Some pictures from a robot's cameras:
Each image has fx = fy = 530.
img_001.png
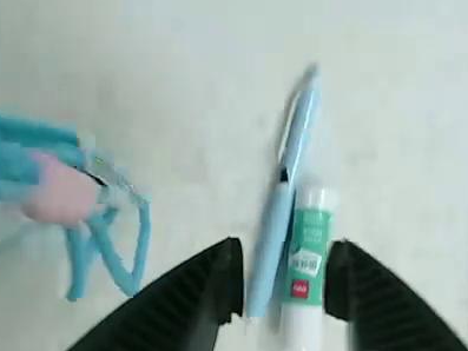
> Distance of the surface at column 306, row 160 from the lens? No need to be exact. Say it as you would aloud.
Two hundred ninety-three millimetres
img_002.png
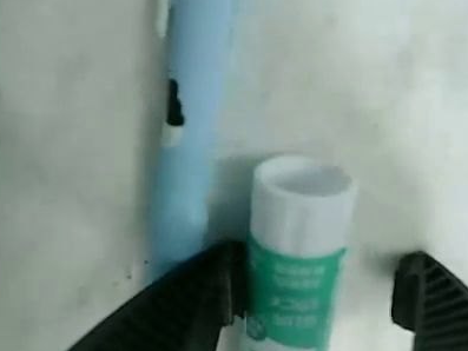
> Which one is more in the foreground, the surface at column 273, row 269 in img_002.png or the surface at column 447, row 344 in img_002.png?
The surface at column 447, row 344 in img_002.png
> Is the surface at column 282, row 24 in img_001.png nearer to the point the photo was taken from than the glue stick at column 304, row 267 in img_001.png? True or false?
False
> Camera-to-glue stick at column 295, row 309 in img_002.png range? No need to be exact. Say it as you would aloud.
One hundred twenty-seven millimetres
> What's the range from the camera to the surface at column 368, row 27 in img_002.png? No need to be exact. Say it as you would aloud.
One hundred fifteen millimetres
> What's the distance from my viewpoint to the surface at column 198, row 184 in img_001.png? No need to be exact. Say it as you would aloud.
Two hundred ninety-two millimetres
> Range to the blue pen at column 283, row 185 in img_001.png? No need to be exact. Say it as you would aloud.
Two hundred eighty-two millimetres
